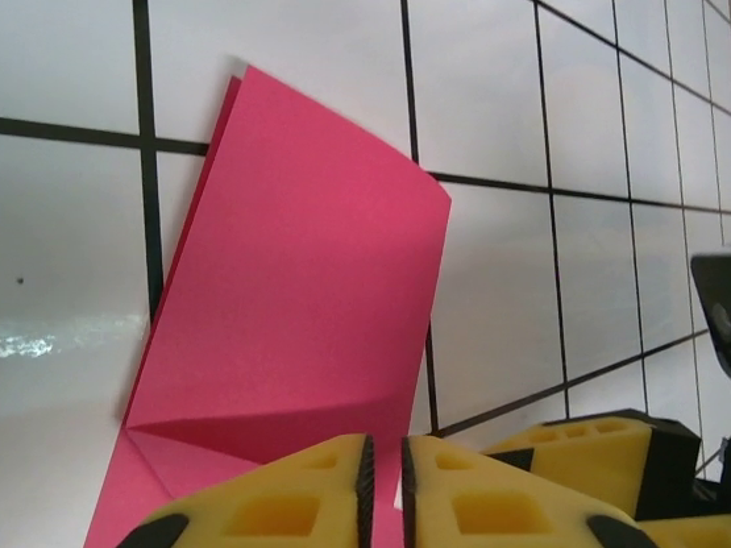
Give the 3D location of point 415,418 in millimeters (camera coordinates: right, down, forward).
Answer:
(19, 53, 192)

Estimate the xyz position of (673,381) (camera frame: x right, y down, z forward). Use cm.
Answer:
(22.0, 7.6, 36.3)

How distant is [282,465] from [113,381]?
69 mm

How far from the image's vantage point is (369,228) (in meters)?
0.181

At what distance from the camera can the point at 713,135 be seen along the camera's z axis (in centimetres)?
46.1

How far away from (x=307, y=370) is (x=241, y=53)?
0.319 ft

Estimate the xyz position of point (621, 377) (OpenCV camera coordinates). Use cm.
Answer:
(15.3, 6.2, 30.7)

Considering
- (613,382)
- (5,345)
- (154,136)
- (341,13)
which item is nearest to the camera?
(5,345)

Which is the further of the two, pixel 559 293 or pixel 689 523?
pixel 559 293

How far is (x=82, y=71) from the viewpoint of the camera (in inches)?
4.95

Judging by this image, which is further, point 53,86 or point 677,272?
point 677,272

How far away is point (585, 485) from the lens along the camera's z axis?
0.558 feet

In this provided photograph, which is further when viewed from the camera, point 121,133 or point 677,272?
point 677,272

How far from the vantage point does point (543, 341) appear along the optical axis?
252mm

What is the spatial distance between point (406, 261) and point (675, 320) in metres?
0.277

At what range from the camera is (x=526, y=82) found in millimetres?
255

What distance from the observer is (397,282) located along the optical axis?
0.188 metres

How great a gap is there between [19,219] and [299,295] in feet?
0.245

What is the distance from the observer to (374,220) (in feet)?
0.600

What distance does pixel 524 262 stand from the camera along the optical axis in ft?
0.805

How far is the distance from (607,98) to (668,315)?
16.0cm

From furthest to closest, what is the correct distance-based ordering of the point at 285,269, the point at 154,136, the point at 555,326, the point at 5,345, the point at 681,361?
the point at 681,361
the point at 555,326
the point at 285,269
the point at 154,136
the point at 5,345

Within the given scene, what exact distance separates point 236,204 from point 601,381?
234 millimetres
